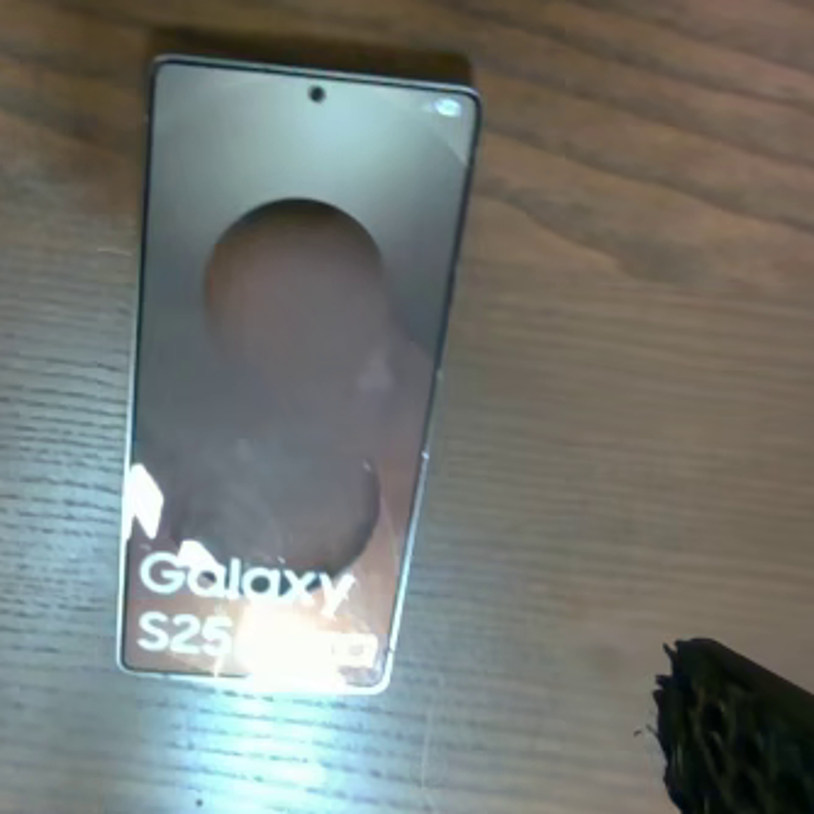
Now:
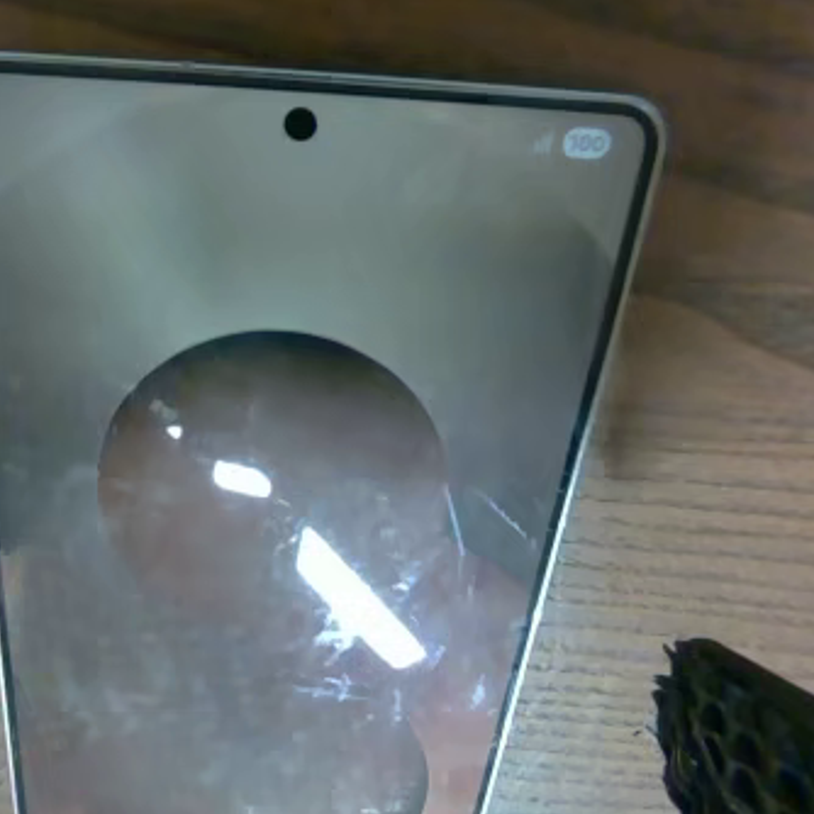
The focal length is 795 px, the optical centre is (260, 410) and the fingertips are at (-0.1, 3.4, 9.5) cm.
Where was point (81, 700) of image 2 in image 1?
[178, 432]
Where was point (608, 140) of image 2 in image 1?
[458, 106]
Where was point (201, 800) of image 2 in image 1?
[242, 519]
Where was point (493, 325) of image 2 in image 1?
[406, 207]
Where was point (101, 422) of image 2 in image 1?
[206, 254]
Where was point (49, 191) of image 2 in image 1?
[194, 126]
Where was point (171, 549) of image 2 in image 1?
[239, 329]
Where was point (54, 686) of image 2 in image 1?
[163, 423]
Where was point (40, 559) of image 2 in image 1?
[164, 341]
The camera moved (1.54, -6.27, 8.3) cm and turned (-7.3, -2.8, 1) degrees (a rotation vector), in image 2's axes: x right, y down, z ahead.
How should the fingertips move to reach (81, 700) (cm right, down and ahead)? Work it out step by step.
Same point in image 1: (178, 432)
Lens distortion: small
Corrected for the turn = (178, 432) rotated by (7.3, 2.8, -1) degrees = (216, 332)
Parallax in y = 332 − 700 = -368 px
Pixels from centre = 332 − 410 = -78 px
Depth = (focal length × move down − pixels from centre × move ahead) ÷ parallax = (795 × (-6.27) − (-78) × 8.3) ÷ (-368) = (-4984.65 − (-647.4)) ÷ (-368) = -4337.25 ÷ (-368) = 11.8 cm
Right of the camera = (x − centre x) × depth ÷ focal length = (81 − 260) × 11.8 ÷ 795 = -2.7 cm
Down from the camera = (y − centre y) × depth ÷ focal length = (700 − 410) × 11.8 ÷ 795 = 4.3 cm
From the fingertips = (right, down, depth) − fingertips = (-2.7, 4.3, 11.8) − (-0.1, 3.4, 9.5) = (-2.6, 0.9, 2.3) cm
Would closing now pinch that exact spot? no
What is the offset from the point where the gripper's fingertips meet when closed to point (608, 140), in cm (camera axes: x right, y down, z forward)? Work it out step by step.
Same point in image 1: (458, 106)
Lens distortion: small
Corrected for the turn = (458, 106) rotated by (7.3, 2.8, -1) degrees = (507, -26)
Parallax in y = -26 − 140 = -166 px
Pixels from centre = -26 − 410 = -436 px
Depth = (focal length × move down − pixels from centre × move ahead) ÷ parallax = (795 × (-6.27) − (-436) × 8.3) ÷ (-166) = (-4984.65 − (-3618.8)) ÷ (-166) = -1365.85 ÷ (-166) = 8.2 cm
Right of the camera = (x − centre x) × depth ÷ focal length = (608 − 260) × 8.2 ÷ 795 = 3.6 cm
Down from the camera = (y − centre y) × depth ÷ focal length = (140 − 410) × 8.2 ÷ 795 = -2.8 cm
From the fingertips = (right, down, depth) − fingertips = (3.6, -2.8, 8.2) − (-0.1, 3.4, 9.5) = (3.7, -6.2, -1.3) cm
Would closing now pinch that exact spot? no
